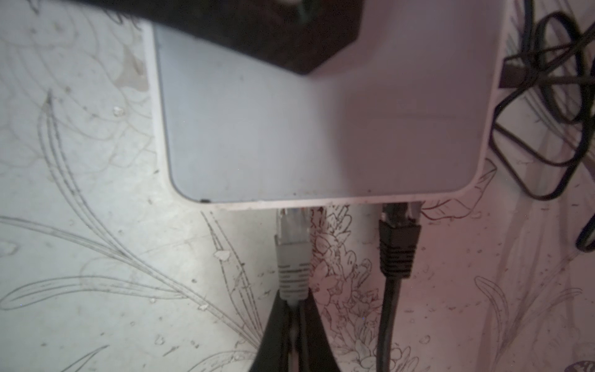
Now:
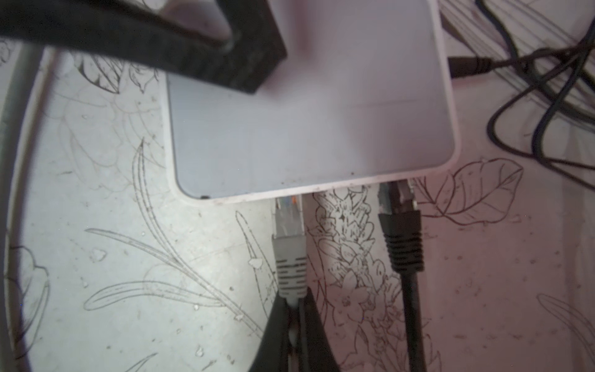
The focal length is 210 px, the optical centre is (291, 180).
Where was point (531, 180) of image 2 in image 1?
[499, 180]
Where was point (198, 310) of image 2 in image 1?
[155, 302]
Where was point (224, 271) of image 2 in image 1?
[184, 263]
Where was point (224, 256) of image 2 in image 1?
[184, 248]
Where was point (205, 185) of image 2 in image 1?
moved
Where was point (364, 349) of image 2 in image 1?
[327, 326]
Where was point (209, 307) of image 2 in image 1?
[169, 299]
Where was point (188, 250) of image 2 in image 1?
[137, 242]
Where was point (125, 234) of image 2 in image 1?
[43, 222]
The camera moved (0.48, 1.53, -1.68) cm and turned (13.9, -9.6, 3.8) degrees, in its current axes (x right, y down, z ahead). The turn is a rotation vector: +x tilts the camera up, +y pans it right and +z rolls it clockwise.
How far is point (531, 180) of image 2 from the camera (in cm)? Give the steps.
In image 1: (499, 180)
Lens distortion: small
Without the rotation = (499, 180) rotated by (-13.9, 9.6, -3.8) degrees = (592, 219)
Disparity in x = 592 - 531 = 61 px
Pixels from centre = 592 - 291 = 301 px
Depth = (focal length * move right - pixels from centre * move ahead) / disparity = (210 * 0.48 - 301 * (-1.68)) / 61 = (100.8 - (-505.68)) / 61 = 606.48 / 61 = 9.9 cm
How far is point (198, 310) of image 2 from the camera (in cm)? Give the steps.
In image 1: (155, 302)
Lens distortion: small, but non-square pixels can throw off triangulation
Estimated depth ≈ 9.8 cm
